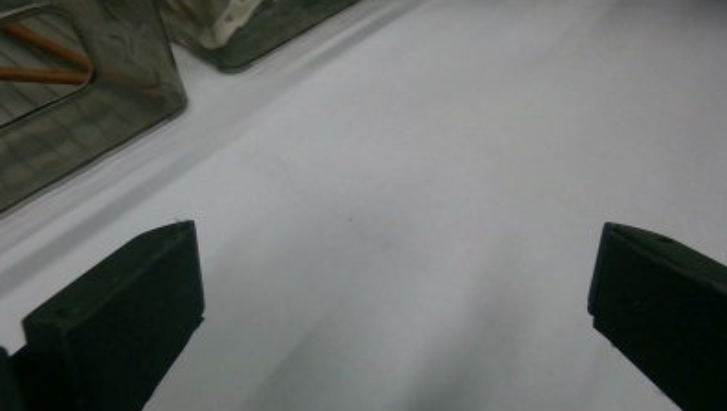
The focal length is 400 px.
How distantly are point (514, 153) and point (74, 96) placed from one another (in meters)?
0.185

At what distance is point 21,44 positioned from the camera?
0.210 m

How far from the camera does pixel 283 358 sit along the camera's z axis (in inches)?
4.87

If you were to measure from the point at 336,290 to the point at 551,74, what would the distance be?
0.184 metres

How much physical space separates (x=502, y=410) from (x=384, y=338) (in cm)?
4.1

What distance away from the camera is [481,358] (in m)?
0.128

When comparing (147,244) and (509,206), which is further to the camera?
(509,206)

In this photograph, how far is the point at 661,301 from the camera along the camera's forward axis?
0.068 meters

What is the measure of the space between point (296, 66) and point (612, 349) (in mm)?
194

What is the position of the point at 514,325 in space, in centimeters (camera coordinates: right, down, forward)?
(5.2, 4.1, 13.6)

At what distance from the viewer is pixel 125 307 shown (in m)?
0.062

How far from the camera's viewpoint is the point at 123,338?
0.061m

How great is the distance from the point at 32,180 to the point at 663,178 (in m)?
0.268

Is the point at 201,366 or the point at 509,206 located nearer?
the point at 201,366

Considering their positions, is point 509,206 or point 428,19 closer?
point 509,206

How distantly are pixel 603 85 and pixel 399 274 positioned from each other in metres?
0.176

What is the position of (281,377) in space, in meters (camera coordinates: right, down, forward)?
(-0.025, 0.052, 0.120)

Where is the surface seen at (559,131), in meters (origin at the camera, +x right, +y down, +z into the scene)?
(0.098, -0.037, 0.201)

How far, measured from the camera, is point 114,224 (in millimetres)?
150

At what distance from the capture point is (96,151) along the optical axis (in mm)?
164

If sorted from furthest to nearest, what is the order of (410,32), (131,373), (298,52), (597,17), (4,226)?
(597,17), (410,32), (298,52), (4,226), (131,373)

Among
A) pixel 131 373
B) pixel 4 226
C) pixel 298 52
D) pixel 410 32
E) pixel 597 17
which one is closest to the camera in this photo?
pixel 131 373

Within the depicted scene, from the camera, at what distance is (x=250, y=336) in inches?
5.01
